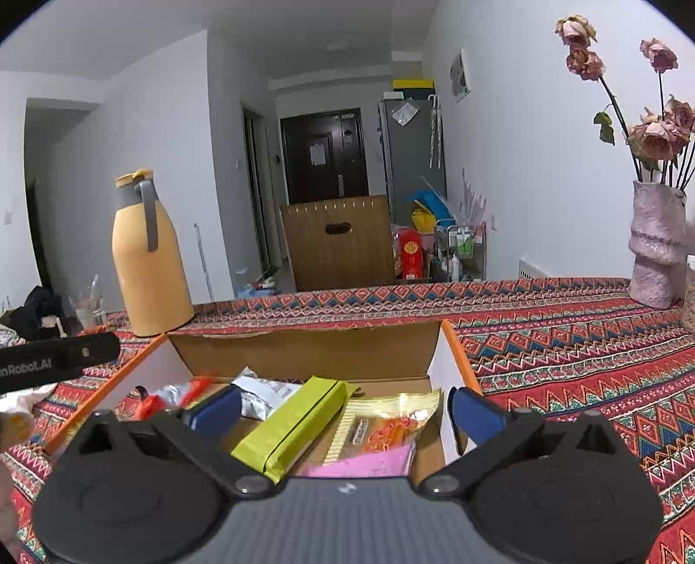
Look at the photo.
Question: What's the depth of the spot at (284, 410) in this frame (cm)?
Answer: 27 centimeters.

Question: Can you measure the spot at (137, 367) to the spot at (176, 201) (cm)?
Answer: 277 centimeters.

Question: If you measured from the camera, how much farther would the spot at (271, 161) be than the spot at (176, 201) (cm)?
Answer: 136 centimeters.

